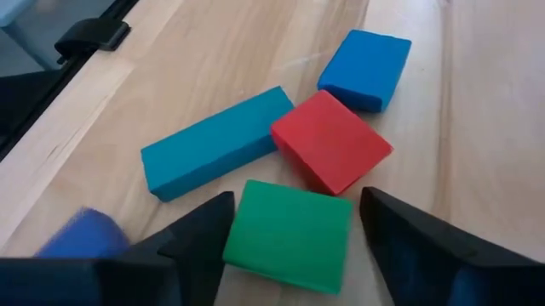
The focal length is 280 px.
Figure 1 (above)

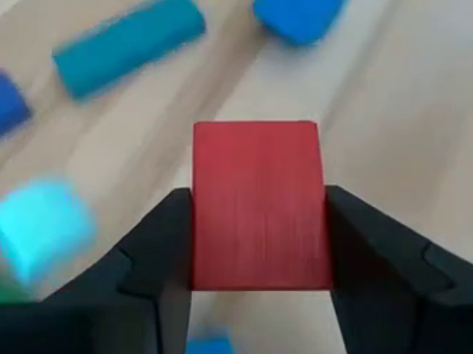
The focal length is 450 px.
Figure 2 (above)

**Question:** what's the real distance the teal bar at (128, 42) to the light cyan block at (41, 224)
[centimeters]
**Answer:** 9.1 centimetres.

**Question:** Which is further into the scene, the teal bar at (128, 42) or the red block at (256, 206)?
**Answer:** The teal bar.

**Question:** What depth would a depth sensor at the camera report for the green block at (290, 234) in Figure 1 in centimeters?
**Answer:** 7.8 centimetres.

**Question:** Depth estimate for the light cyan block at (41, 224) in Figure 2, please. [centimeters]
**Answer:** 17.0 centimetres.

